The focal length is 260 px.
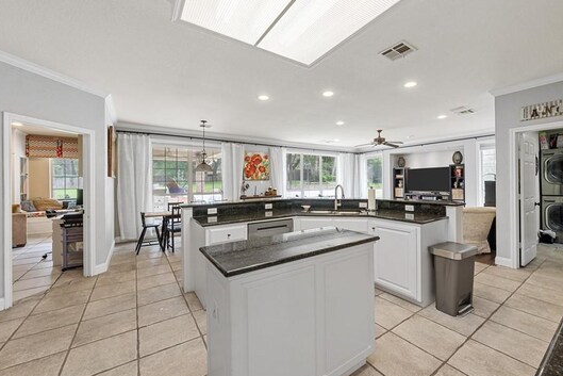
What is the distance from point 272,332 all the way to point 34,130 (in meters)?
8.45

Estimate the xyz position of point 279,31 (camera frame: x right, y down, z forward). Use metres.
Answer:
(-0.01, -1.31, 2.12)

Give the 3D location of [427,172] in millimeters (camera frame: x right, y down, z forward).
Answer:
(4596, -506, 7660)

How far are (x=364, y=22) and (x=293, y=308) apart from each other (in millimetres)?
2103

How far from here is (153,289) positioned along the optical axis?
3.20 metres

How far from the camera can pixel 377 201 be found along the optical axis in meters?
3.43

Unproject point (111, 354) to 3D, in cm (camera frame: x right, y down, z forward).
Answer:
(-126, 124, 203)

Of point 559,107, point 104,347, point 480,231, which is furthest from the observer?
point 480,231

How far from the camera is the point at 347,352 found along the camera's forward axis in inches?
62.3

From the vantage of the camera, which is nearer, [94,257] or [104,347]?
[104,347]

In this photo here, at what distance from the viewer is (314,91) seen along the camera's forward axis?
3.55 metres

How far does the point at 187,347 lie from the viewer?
2.06m

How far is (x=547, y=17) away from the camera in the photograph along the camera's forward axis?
1845 millimetres

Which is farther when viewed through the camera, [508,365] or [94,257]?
[94,257]

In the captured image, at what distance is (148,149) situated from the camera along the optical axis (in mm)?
5854

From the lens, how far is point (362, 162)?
31.3 ft

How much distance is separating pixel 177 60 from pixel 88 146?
1.96 m

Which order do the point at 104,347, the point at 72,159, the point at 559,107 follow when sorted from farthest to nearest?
the point at 72,159
the point at 559,107
the point at 104,347

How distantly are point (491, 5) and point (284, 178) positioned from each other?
6.37m

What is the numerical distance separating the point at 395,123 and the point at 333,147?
3528 mm

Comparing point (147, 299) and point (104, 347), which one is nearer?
point (104, 347)

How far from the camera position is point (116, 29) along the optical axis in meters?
2.21

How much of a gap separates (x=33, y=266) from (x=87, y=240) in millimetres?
1311
